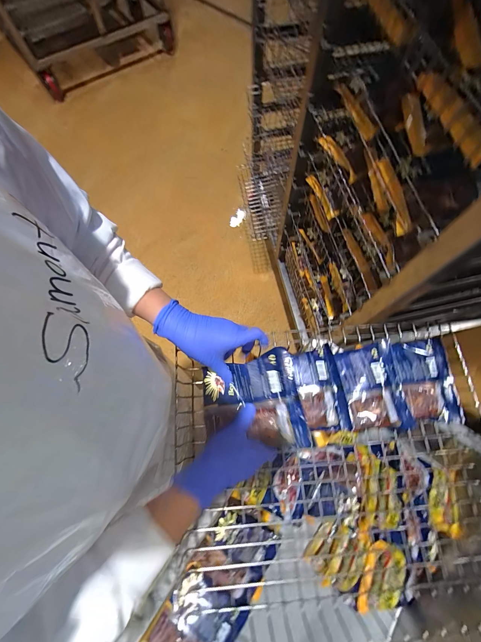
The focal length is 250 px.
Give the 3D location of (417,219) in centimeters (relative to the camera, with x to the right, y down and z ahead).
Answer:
(27.0, -15.4, 38.7)

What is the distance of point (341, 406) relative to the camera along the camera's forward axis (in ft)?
1.397

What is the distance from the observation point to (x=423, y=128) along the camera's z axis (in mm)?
457

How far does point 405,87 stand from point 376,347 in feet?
1.524

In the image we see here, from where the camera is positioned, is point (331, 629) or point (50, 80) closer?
point (331, 629)

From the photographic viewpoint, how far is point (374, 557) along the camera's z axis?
503 mm

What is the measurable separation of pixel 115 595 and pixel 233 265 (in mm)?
1388

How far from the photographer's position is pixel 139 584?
0.745 ft

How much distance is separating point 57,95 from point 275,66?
1966 mm

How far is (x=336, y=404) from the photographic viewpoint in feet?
1.390

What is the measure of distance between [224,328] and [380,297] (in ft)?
1.006

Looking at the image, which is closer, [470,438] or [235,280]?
[470,438]

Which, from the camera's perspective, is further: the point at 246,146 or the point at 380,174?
the point at 246,146

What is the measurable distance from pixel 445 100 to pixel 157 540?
587 millimetres

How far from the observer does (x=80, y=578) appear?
214 mm

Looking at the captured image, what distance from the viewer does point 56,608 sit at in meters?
0.199

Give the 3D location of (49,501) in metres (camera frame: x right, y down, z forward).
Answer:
(-0.101, 0.096, 0.133)

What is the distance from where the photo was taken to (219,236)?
1.522 meters

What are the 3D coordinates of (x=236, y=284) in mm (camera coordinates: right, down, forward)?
(-23, -207, 1459)

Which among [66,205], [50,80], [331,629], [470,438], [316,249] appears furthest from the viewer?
[50,80]

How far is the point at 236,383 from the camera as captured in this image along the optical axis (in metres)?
0.384

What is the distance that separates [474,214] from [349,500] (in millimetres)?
565

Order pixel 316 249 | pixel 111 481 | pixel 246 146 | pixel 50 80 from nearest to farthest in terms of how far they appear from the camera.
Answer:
pixel 111 481 → pixel 316 249 → pixel 246 146 → pixel 50 80
